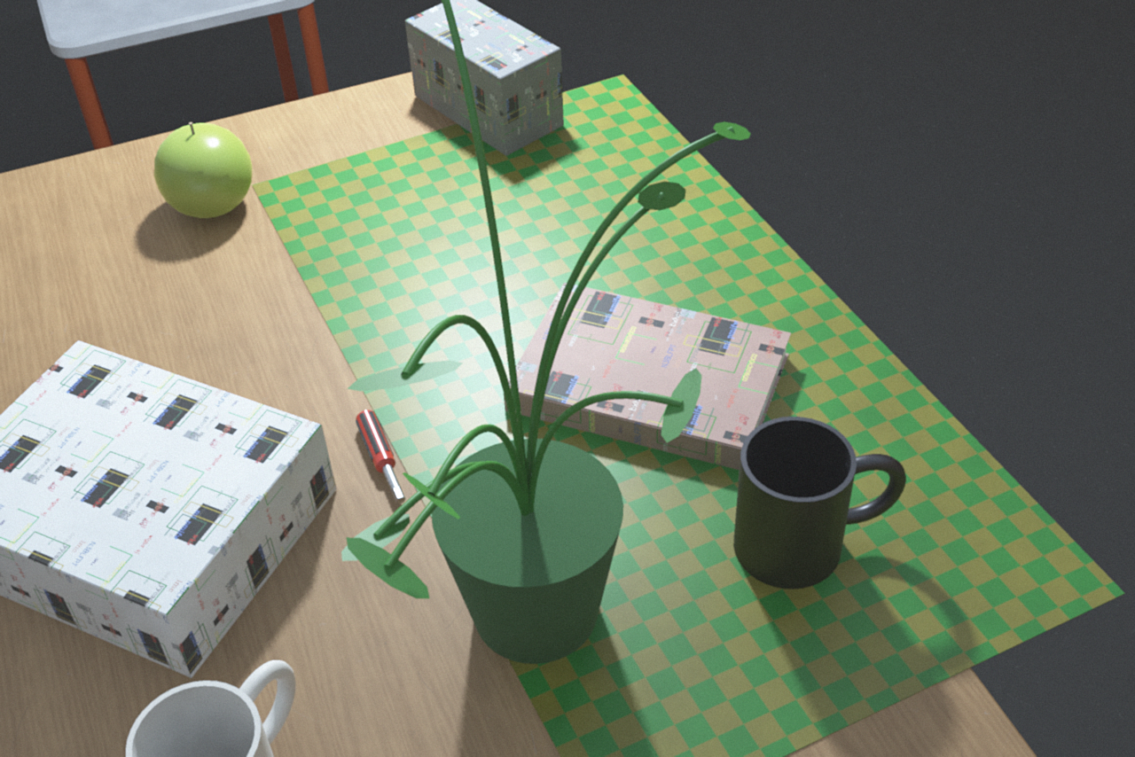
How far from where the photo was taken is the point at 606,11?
3.066 m

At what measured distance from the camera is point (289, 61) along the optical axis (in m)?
2.755

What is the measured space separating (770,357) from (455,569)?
309 mm

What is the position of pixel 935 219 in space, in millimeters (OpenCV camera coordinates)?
(673, -291, 2504)

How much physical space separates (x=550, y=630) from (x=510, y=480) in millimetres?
102

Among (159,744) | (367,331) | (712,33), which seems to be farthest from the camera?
(712,33)

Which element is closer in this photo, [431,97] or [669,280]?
[669,280]

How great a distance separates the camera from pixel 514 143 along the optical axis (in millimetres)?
1156

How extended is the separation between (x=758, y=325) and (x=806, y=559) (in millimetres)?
213

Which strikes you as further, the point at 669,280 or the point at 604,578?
the point at 669,280

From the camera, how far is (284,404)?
958mm

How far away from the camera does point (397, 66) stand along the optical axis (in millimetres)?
2932

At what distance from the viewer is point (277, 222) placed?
1104mm

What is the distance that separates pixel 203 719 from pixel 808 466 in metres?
0.382

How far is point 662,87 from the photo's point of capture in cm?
284.2

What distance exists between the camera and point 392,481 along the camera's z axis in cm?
89.0

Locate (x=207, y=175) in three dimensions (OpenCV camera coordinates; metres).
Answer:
(-0.280, -0.158, 1.064)
